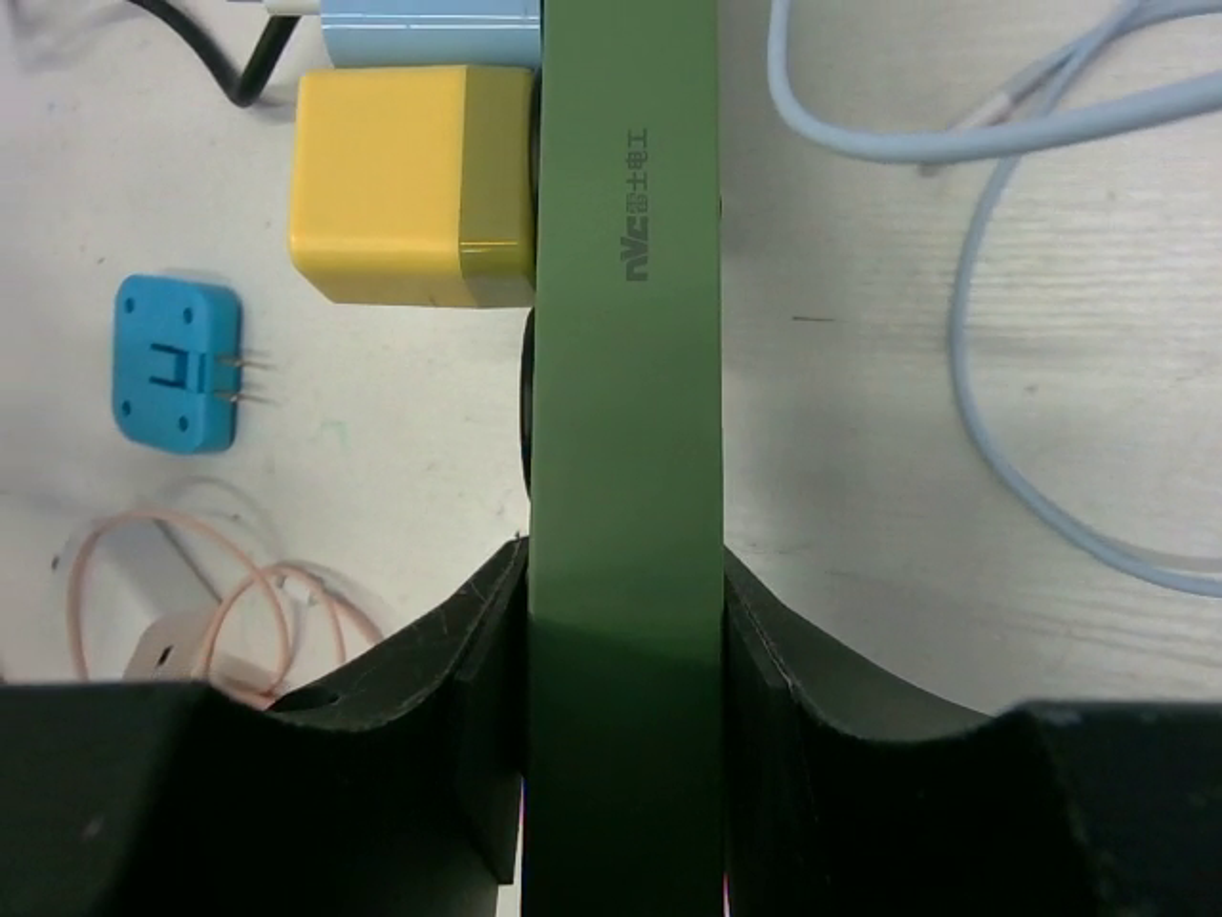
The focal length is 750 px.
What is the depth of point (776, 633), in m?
0.097
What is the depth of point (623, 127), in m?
0.116
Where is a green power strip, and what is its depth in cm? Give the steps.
Pixel: (625, 524)
Edges: (533, 456), (720, 460)
Span in pixels = sqrt((720 - 533)^2 + (460 - 456)^2) = 187 px
Actual span ≈ 2.7 cm
Depth = focal length * actual span / span in pixels = 750 * 2.7 / 187 = 10.8 cm
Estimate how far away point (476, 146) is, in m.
0.132
